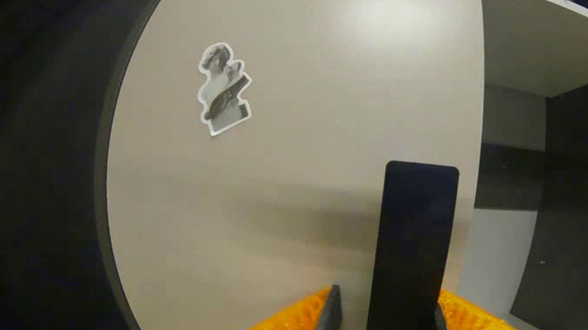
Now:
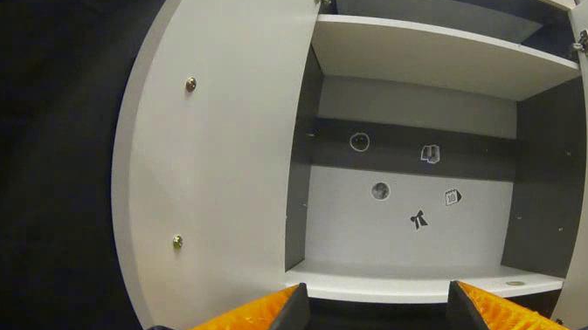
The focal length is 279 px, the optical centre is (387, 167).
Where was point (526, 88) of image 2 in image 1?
[565, 77]
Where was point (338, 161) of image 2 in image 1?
hidden
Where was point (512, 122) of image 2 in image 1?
[539, 127]
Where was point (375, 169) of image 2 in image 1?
hidden
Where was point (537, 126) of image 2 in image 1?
[578, 133]
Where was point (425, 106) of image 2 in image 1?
hidden
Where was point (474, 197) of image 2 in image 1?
[484, 231]
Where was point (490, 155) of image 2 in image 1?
[509, 172]
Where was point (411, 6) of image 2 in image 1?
out of view
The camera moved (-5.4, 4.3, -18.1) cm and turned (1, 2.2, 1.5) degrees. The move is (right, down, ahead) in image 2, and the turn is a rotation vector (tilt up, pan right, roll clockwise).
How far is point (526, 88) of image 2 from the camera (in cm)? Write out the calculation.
Same point in image 1: (565, 77)
Lens distortion: too large to triangulate
Depth by eye: about 50.4 cm
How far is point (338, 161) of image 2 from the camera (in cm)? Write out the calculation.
Same point in image 1: hidden, so can't triangulate
Depth by eye: about 58.1 cm
